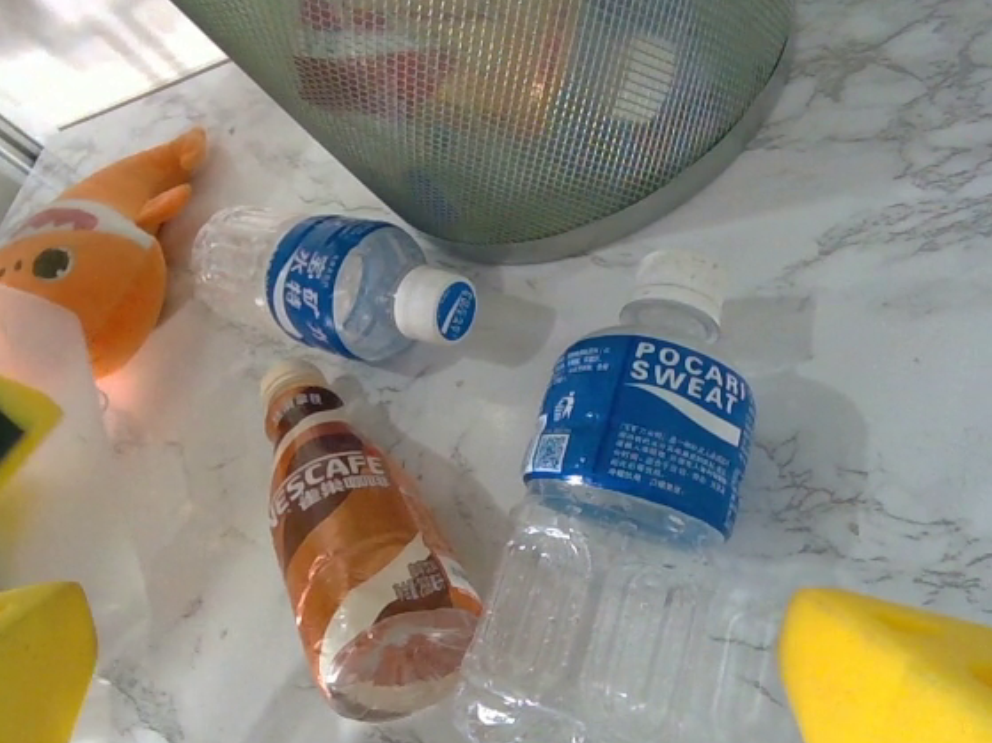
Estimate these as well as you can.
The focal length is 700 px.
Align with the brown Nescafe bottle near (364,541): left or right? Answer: Left!
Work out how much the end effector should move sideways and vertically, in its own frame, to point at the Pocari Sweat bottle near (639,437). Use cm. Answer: The gripper should go 5.5 cm right and 2.8 cm down.
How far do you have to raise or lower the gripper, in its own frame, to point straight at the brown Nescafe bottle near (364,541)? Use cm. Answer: Go 7.7 cm down.
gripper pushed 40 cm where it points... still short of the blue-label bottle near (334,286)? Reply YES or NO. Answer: NO
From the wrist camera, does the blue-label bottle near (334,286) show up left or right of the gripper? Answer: Pretty sure it's left.
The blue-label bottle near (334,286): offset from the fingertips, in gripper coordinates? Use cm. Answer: The fingertips will meet the blue-label bottle near (334,286) after a gripper-frame move of 4.3 cm left, 2.4 cm down and 20.4 cm forward.
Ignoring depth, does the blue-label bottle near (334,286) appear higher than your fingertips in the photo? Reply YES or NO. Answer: YES.
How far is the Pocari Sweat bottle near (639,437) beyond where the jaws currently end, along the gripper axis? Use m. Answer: It's 0.094 m.
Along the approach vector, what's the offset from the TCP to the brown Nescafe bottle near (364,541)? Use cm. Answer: Approximately 10.8 cm.
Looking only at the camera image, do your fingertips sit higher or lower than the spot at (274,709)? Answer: The fingertips are higher in the camera image.
